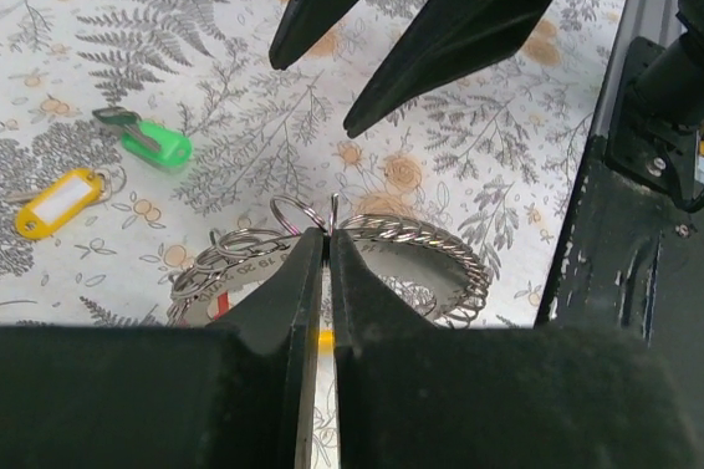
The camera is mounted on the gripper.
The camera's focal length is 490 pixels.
Prompt: If someone blew on the yellow tag at <80, 188> from the side facing the middle of the photo, which way would it drift in the image, right or left? Return JSON.
Response: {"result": "left"}

Prompt: Would a small rightward shift of the gripper, as seen by the wrist camera, take it toward or away from the green tag at <174, 146>? Return JSON.
Response: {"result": "away from"}

Prompt: Which side of the frame, left or right, is free of the green tag at <174, 146>? Return JSON.
Response: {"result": "right"}

